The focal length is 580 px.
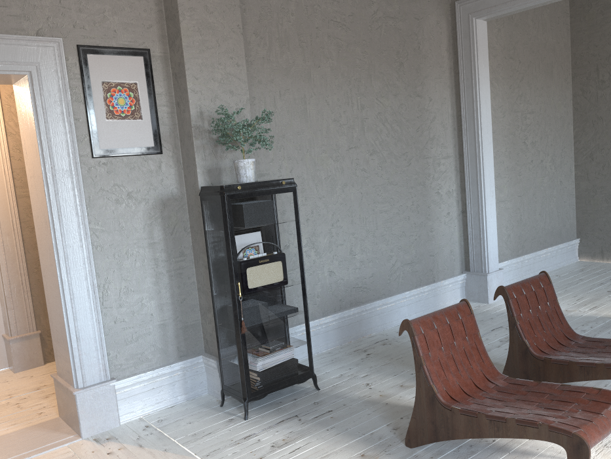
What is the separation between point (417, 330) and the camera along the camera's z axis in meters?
2.96

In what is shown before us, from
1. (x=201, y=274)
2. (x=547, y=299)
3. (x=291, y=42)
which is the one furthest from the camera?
(x=291, y=42)

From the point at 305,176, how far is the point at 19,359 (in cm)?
292

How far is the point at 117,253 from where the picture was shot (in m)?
3.74

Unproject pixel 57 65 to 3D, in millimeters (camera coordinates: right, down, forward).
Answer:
(-1452, -956, 3472)

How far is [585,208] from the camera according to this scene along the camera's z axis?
23.8ft

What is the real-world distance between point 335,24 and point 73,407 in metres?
3.45

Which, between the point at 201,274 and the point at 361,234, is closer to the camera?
the point at 201,274

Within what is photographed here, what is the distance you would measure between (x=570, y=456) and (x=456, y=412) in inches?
22.5

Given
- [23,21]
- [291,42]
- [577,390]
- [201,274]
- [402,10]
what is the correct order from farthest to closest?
[402,10], [291,42], [201,274], [23,21], [577,390]

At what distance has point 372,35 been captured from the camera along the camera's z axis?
5046mm

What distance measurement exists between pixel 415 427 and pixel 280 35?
3.00 m

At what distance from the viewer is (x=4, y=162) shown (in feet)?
16.3

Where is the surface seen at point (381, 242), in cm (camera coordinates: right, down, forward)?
(68, 12, 520)

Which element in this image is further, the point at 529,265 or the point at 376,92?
the point at 529,265

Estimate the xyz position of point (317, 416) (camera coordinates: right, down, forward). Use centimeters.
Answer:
(8, 116, 357)

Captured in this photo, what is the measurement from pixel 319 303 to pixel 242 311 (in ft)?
4.23

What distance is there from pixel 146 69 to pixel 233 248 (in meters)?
1.32

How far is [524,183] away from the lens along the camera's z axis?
260 inches

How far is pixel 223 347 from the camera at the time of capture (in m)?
3.77

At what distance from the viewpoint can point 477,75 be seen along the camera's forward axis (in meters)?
5.55

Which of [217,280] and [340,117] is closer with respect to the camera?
[217,280]

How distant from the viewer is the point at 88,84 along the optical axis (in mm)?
3595
